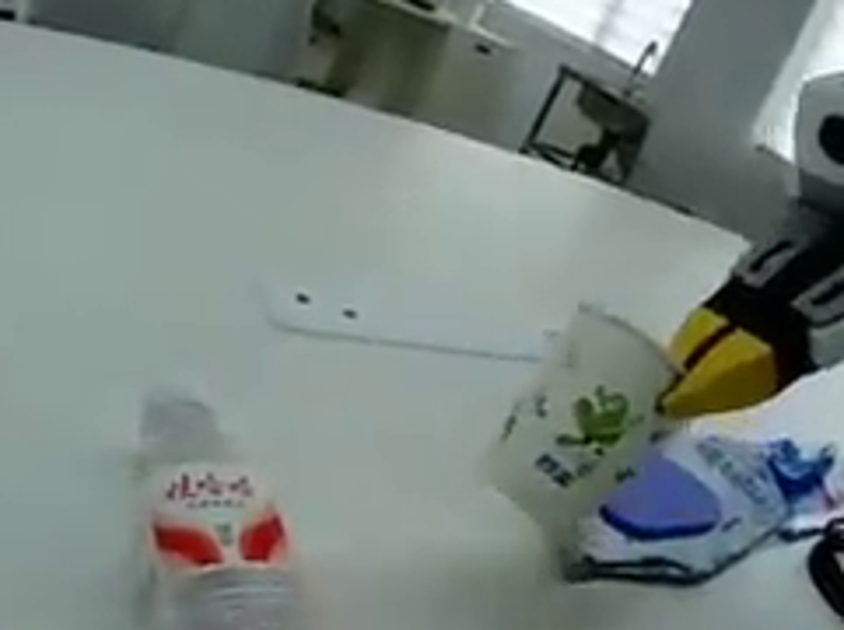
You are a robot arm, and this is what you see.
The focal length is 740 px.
Operator: Camera distance of the paper cup?
Robot: Around 11.5 in.
Operator: How wide does the hand have to open to take the paper cup?
Robot: Around 2.1 in.
